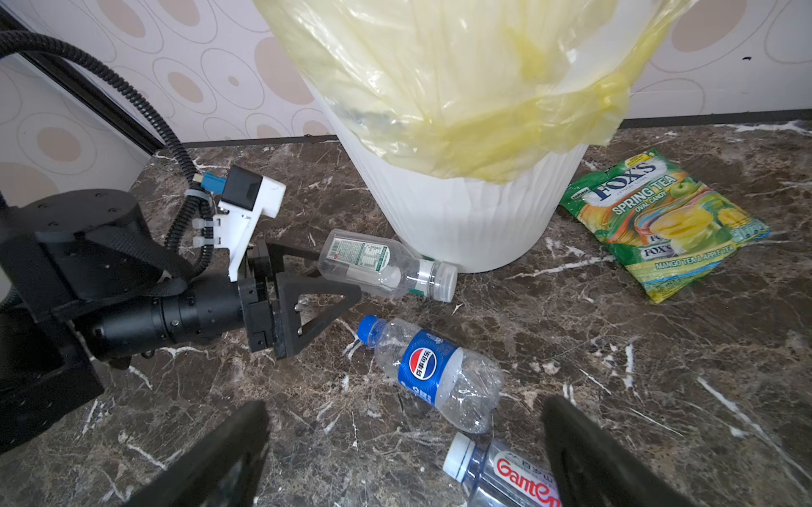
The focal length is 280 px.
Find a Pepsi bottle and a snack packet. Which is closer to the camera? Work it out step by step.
Pepsi bottle: pixel (444, 372), depth ≈ 25.2 cm
Snack packet: pixel (666, 224), depth ≈ 29.3 cm
Compare the depths: 25.2 < 29.3
Closer: Pepsi bottle
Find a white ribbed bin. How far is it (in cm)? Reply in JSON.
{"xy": [469, 222], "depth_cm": 24.1}
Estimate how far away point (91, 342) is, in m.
0.207
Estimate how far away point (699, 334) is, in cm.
27.3
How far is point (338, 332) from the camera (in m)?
0.356
